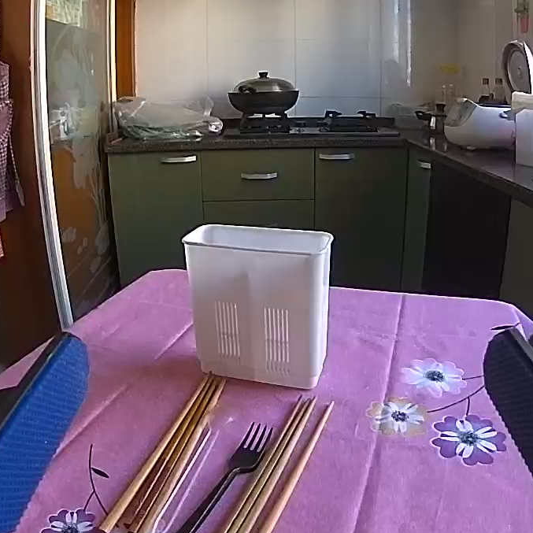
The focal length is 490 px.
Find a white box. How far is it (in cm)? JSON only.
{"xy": [260, 283], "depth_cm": 46.3}
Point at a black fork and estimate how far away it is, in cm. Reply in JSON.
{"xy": [246, 454], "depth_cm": 38.8}
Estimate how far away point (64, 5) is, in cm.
150.8
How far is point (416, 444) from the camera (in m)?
0.39
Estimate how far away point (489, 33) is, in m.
2.07
